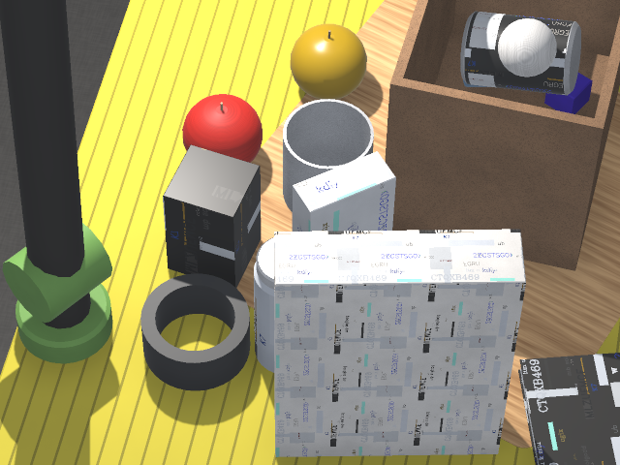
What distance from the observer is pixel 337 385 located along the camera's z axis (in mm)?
1818

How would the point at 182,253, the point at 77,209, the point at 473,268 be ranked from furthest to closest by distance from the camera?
1. the point at 182,253
2. the point at 77,209
3. the point at 473,268

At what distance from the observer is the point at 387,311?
5.672ft

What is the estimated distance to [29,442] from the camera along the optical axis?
192.1cm

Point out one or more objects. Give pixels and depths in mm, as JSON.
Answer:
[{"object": "box", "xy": [394, 340], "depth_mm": 1764}]

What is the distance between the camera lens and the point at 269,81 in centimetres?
219.5

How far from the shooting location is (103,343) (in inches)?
77.94

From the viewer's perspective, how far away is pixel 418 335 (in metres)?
1.759

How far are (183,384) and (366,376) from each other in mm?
223

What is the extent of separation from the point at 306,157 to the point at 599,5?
350 millimetres

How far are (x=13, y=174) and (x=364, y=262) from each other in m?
1.319

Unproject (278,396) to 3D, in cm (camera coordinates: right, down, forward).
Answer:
(-2.8, 14.6, 183.1)

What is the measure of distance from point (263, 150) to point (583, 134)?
1.281 feet

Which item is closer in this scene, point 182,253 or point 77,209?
point 77,209

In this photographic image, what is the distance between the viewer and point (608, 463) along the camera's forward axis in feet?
6.212

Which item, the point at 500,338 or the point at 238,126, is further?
the point at 238,126

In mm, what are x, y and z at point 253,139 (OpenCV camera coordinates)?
(-57, -93, 2076)

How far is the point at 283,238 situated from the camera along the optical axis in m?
1.724
